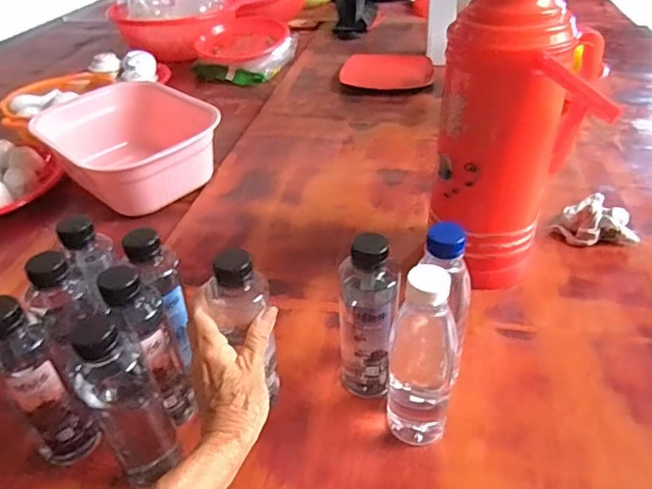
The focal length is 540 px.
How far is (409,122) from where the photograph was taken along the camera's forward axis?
1.026 m

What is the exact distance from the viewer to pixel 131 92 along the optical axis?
97.2 centimetres

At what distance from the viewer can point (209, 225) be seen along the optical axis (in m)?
0.785

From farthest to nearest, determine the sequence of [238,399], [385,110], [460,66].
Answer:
[385,110] > [460,66] > [238,399]

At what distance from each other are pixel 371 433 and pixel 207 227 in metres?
0.407

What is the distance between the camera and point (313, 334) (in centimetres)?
60.6

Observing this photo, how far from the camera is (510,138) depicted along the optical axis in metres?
0.547

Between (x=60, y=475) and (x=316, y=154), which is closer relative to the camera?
(x=60, y=475)

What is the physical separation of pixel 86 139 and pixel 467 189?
2.246 ft

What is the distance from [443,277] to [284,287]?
30.6cm

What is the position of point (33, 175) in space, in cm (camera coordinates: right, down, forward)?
(-49.9, -11.8, 91.5)

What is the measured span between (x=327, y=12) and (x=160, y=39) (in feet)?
1.901

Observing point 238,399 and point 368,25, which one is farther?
point 368,25

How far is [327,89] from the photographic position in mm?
1189

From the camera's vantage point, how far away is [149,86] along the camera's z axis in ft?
3.170

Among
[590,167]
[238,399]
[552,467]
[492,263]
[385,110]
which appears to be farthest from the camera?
[385,110]

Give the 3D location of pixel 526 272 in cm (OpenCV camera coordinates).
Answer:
(25.0, 3.5, 66.8)

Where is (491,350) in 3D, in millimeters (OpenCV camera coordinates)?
(179, 115, 581)

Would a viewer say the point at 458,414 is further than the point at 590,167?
No

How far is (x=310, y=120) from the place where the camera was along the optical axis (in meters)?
1.069

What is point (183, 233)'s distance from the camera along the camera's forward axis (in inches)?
30.53

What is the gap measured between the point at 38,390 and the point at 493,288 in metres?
0.494

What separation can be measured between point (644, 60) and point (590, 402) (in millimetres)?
1019
